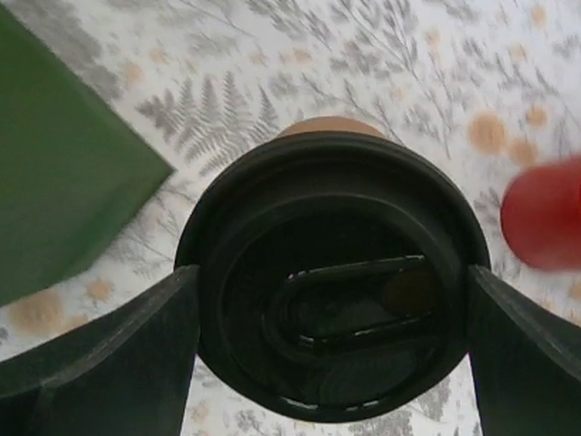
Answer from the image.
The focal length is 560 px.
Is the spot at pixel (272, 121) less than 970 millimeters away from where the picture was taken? yes
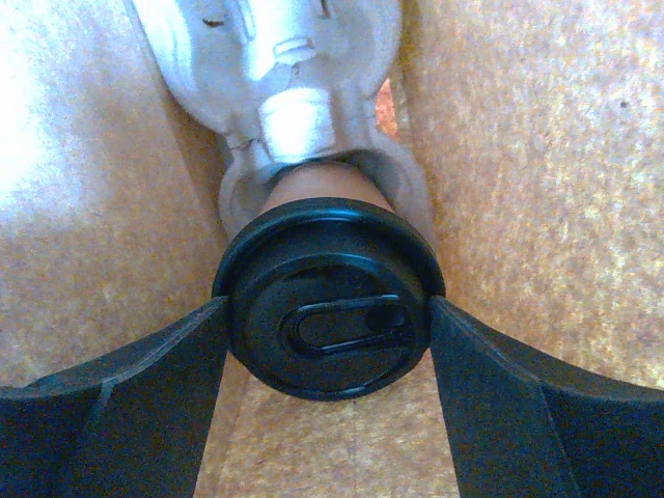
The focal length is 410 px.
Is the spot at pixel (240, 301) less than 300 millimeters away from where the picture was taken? yes
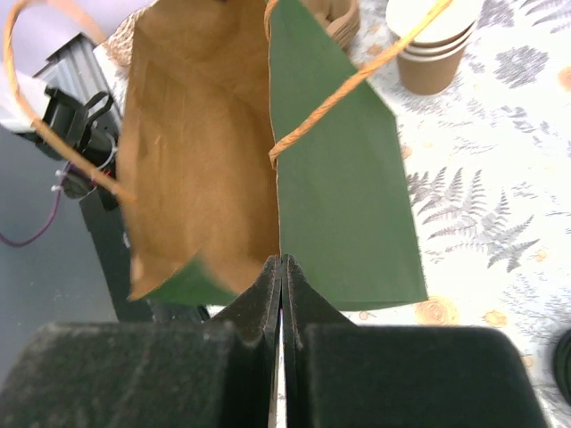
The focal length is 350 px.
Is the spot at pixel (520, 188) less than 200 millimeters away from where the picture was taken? no
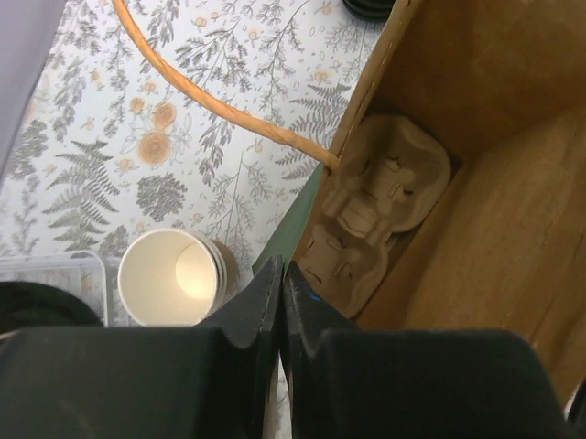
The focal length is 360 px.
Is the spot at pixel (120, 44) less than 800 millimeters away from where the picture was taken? yes
